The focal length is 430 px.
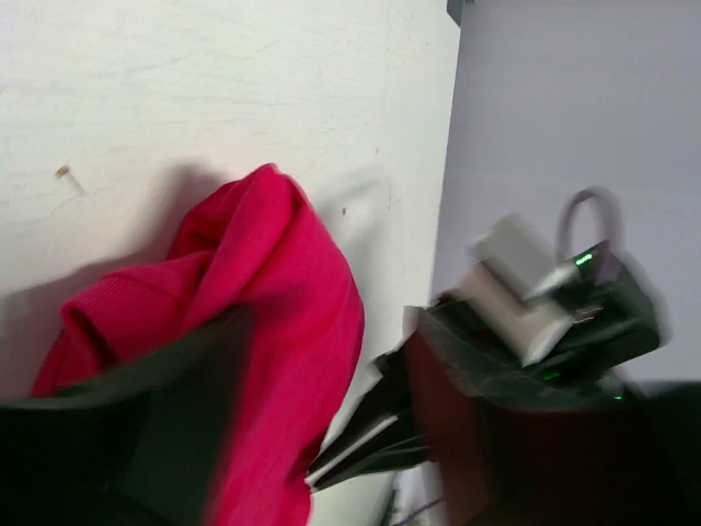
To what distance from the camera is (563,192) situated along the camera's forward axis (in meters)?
0.664

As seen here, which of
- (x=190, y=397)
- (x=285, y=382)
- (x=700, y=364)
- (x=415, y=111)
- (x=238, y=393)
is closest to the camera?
(x=190, y=397)

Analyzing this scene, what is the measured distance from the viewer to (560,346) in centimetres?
26.8

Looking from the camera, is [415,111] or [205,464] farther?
[415,111]

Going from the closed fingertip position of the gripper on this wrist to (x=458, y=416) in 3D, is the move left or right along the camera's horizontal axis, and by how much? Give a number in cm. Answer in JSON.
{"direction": "right", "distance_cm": 2.7}

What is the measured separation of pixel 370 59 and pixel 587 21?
45.7cm

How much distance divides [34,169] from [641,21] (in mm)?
716

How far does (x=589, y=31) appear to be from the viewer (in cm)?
58.4

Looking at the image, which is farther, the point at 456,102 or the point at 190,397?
the point at 456,102

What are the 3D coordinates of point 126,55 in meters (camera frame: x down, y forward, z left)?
(-0.064, 0.129, 0.066)

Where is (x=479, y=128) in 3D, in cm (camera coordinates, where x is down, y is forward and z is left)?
(-22.0, 68.1, -21.8)

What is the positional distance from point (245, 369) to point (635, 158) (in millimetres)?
681

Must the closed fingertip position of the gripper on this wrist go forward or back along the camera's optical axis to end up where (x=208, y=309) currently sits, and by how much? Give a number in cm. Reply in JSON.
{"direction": "back", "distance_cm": 2.5}

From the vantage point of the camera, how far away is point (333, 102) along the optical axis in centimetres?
26.4

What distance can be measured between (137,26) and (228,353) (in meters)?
0.103

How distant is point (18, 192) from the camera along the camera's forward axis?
4.27 inches

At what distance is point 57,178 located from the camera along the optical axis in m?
0.117

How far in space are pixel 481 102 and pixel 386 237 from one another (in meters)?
0.379

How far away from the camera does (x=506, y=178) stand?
68.9 cm

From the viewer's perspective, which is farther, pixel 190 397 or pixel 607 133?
pixel 607 133

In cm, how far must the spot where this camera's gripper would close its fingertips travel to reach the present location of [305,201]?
4.4

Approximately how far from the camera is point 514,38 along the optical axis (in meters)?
0.621

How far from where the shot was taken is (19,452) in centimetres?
4.9

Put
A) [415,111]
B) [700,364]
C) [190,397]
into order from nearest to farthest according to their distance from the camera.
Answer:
1. [190,397]
2. [415,111]
3. [700,364]

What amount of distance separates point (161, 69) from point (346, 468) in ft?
0.687

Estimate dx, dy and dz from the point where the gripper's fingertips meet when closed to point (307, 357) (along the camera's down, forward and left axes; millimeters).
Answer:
(24, 44, 10)

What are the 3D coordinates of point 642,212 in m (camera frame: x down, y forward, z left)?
(-0.082, 0.630, -0.445)
